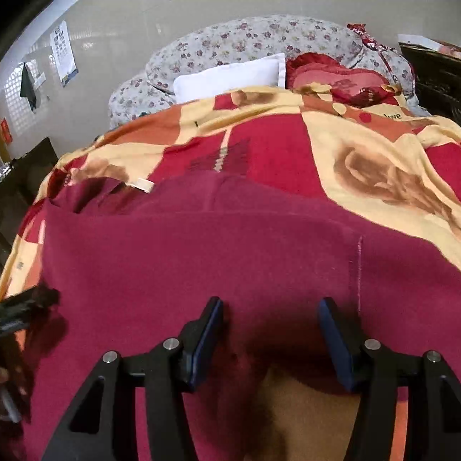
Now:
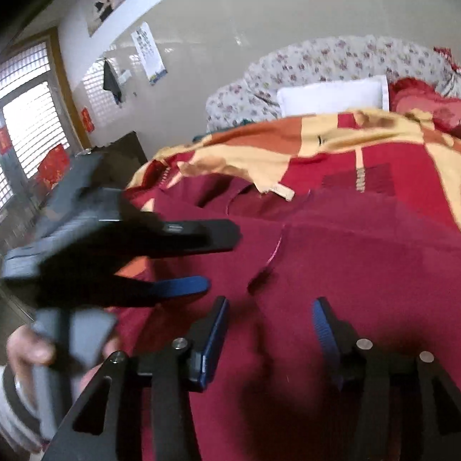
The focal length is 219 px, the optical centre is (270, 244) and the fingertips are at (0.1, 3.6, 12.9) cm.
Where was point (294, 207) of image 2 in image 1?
[146, 200]
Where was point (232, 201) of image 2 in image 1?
[101, 202]
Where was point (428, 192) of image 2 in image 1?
[294, 160]
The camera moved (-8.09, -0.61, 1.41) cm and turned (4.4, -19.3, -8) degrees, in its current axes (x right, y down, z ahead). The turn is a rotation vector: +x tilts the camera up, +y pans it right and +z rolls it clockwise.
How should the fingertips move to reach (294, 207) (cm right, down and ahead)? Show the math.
Match in image 1: (146, 200)
Lens distortion: too large to triangulate
Estimated depth ≈ 23.8 cm
Right of the camera = (x − centre x) × depth ÷ focal length = (294 − 270) × 23.8 ÷ 219 = 2.6 cm
Down from the camera = (y − centre y) × depth ÷ focal length = (207 − 244) × 23.8 ÷ 219 = -4.0 cm
From the fingertips = (right, down, depth) − fingertips = (2.6, -4.0, 23.8) − (0.1, 3.6, 12.9) = (2.5, -7.6, 10.9) cm
If I closed now, would that point be between the fingertips? no
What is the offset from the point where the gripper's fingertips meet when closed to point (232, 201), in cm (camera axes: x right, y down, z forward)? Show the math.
Match in image 1: (101, 202)
Lens distortion: too large to triangulate
Estimated depth ≈ 27.6 cm
Right of the camera ≈ -5.0 cm
Down from the camera ≈ -5.6 cm
From the fingertips = (right, down, depth) − fingertips = (-5.0, -5.6, 27.6) − (0.1, 3.6, 12.9) = (-5.1, -9.2, 14.7) cm
If I closed now, would that point be between the fingertips? no
